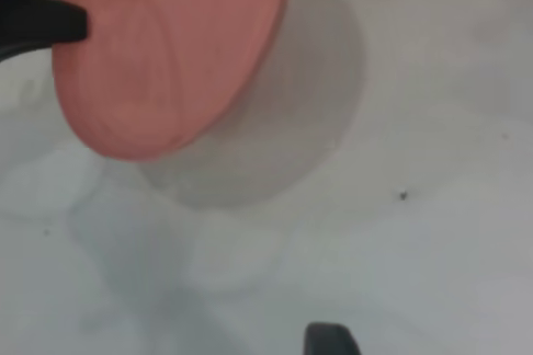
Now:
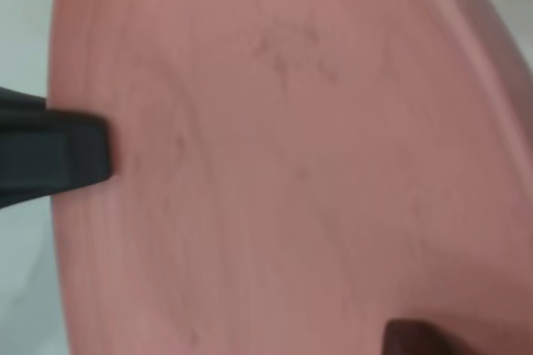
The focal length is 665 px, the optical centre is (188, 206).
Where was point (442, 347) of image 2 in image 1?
on the gripper
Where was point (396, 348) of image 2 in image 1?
on the gripper
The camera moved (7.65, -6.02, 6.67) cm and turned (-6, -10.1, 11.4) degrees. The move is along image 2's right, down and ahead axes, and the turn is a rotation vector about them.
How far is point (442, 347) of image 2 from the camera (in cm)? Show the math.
Match in image 1: it moves with the camera, so can't triangulate
Depth by eye ≈ 11.1 cm
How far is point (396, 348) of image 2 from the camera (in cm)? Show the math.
Match in image 1: it moves with the camera, so can't triangulate
Depth by eye ≈ 11.5 cm
